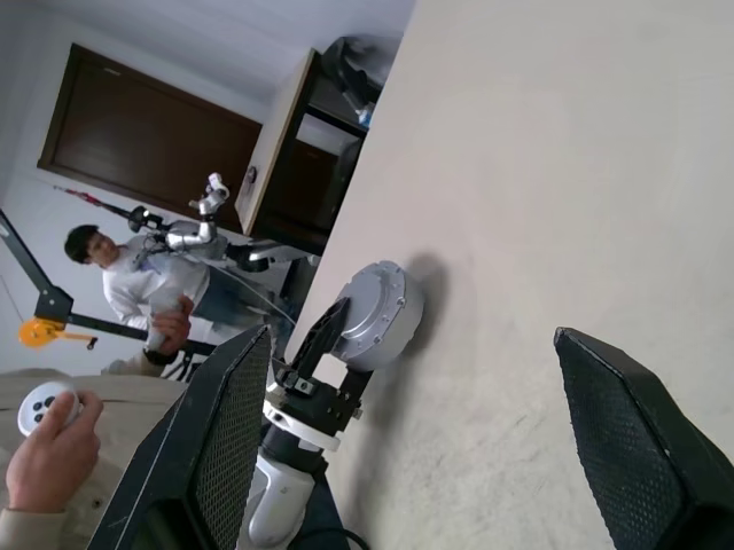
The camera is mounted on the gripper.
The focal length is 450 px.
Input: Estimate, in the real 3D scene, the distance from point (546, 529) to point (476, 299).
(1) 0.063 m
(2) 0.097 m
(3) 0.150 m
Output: (3)
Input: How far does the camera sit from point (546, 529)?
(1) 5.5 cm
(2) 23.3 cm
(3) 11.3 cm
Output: (2)
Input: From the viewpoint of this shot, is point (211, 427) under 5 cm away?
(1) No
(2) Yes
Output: (1)
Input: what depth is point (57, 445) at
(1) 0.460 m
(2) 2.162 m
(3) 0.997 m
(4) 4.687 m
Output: (1)
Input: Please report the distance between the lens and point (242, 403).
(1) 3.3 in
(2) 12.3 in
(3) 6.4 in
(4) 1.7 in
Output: (1)
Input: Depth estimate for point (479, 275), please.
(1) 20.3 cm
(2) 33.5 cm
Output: (2)
